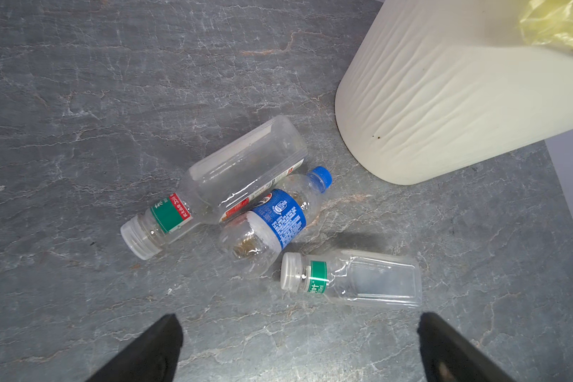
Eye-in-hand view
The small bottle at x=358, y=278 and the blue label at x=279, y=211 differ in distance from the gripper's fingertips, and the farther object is the small bottle.
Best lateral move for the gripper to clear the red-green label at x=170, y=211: right.
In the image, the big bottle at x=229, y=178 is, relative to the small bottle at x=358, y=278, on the left.
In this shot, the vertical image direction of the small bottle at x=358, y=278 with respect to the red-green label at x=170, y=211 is down.
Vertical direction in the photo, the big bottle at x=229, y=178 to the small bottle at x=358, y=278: down.
